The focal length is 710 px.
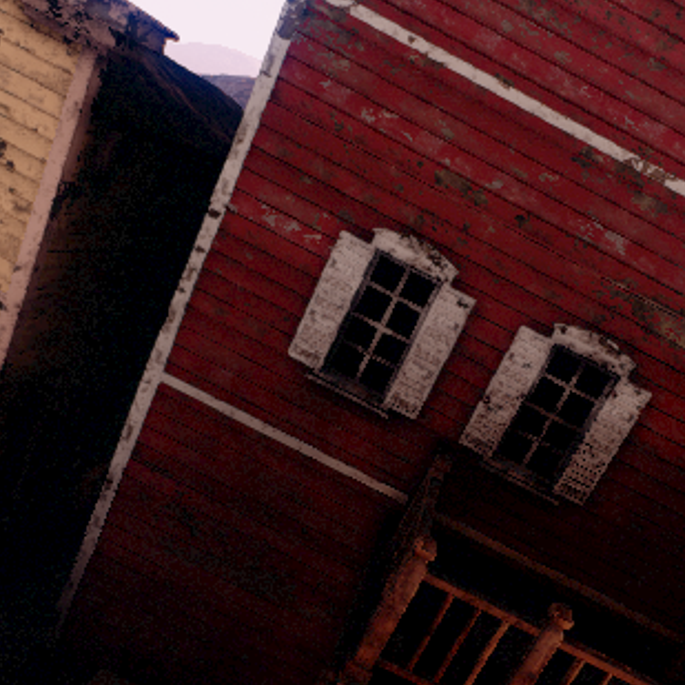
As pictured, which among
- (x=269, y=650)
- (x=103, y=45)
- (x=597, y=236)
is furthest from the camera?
(x=269, y=650)

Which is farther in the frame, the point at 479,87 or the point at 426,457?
the point at 426,457

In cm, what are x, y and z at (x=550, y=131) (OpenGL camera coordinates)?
(197, 190, -684)

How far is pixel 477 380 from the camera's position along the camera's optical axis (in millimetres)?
7229

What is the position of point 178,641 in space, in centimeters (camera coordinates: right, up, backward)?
(-195, -362, -830)

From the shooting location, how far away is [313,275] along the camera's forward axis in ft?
24.4

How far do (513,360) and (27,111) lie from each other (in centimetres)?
529

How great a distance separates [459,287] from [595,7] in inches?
105

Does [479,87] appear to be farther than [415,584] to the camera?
Yes

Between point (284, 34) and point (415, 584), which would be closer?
point (415, 584)

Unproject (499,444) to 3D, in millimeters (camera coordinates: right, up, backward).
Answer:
(1693, -1108, -7342)

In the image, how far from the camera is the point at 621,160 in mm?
6724

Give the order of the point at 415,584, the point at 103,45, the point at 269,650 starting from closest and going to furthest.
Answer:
the point at 415,584, the point at 103,45, the point at 269,650

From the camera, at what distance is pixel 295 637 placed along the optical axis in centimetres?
801

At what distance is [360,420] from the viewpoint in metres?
7.54

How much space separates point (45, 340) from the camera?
8.77m

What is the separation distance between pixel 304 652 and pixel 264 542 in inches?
57.5

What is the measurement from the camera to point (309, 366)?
7.56m

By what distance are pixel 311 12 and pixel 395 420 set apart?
3.88 metres

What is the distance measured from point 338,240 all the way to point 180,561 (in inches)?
160

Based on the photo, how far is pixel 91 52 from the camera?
7487mm

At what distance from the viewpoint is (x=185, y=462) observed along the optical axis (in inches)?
314

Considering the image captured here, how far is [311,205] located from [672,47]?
3575 mm
